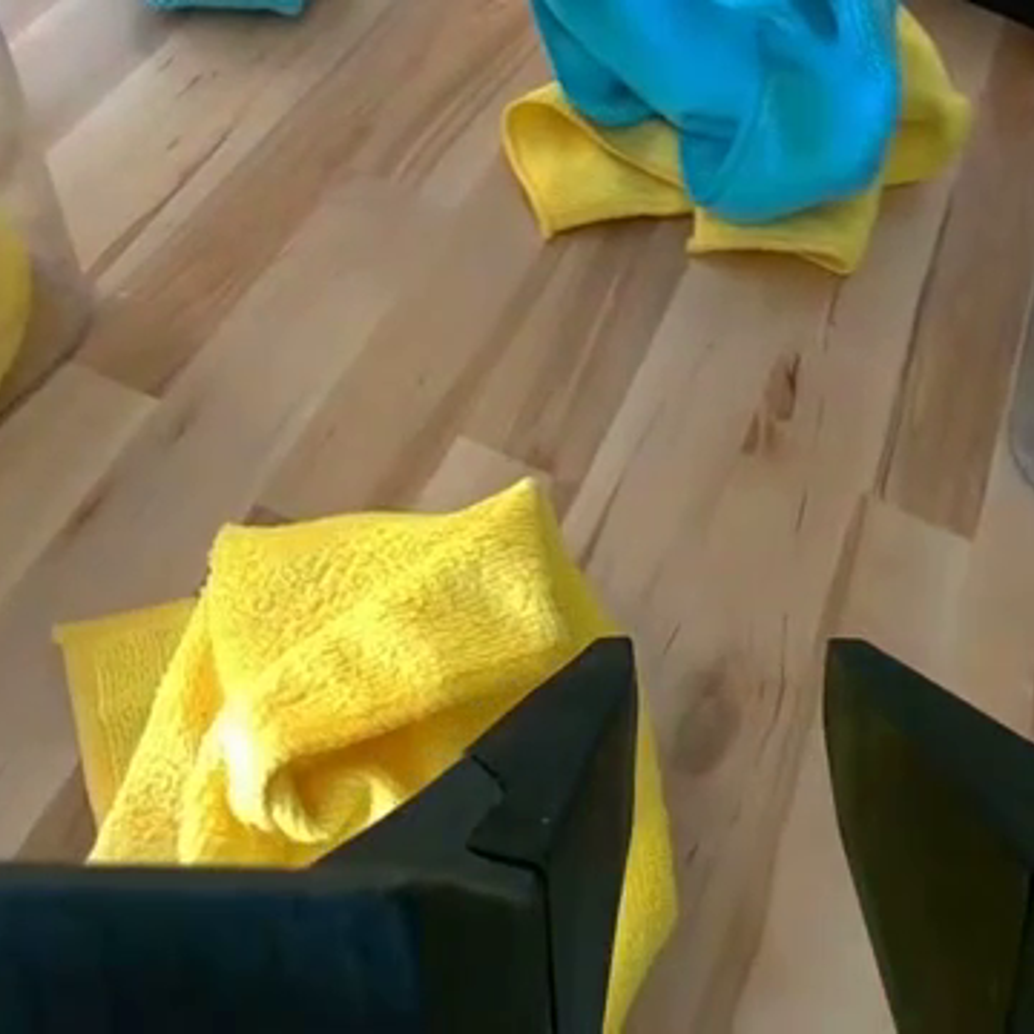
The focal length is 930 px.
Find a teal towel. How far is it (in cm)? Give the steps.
Location: (768, 73)
Edges: (578, 112), (897, 112)
Size in pixels = 897 - 578 = 319 px
Actual size ≈ 12.2 cm
Depth = focal length · actual size / size in pixels = 930 · 12.2 / 319 = 35.6 cm
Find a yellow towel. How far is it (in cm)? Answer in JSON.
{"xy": [314, 685], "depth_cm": 21.1}
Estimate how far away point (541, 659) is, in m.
0.229
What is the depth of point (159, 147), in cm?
33.7
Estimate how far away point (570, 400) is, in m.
0.322
